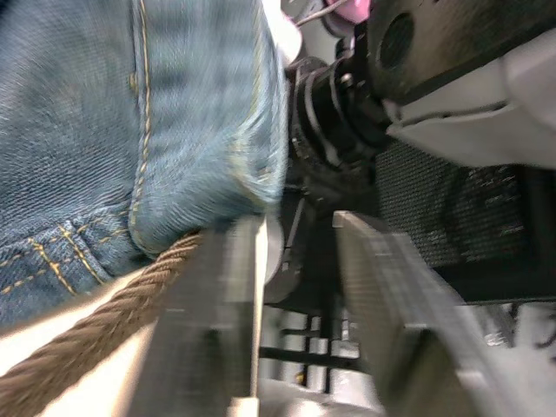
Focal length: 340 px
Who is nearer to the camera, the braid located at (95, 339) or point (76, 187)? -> The braid located at (95, 339)
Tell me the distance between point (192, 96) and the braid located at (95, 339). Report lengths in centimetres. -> 7.8 cm
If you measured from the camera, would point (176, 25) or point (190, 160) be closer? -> Point (190, 160)
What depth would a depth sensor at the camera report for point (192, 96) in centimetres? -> 11.5 cm
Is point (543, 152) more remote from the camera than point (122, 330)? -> Yes
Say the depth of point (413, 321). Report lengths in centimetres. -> 6.0 cm
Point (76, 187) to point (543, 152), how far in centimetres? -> 16.1 cm
